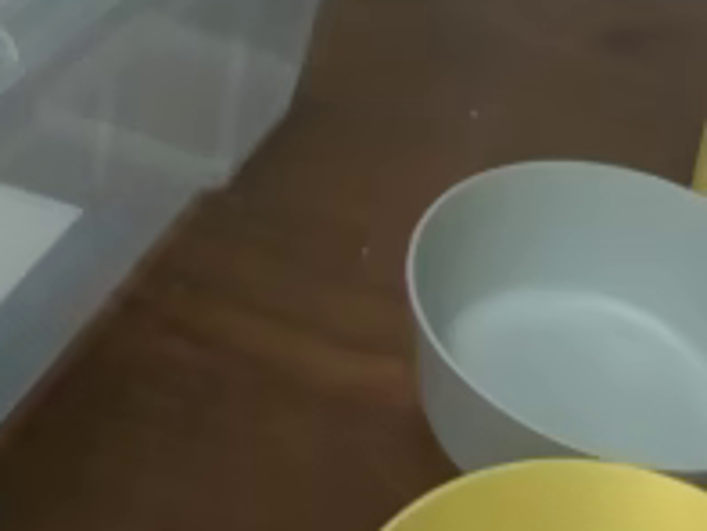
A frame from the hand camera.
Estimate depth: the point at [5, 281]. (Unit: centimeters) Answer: Approx. 27.3 cm.
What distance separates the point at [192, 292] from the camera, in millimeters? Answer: Approx. 357 mm.
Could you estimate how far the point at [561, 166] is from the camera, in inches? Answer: Approx. 13.7 in.
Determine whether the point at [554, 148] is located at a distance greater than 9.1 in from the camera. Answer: Yes.
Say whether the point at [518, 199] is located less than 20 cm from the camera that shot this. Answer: No.
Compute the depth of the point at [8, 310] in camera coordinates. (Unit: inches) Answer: Approx. 11.2 in.
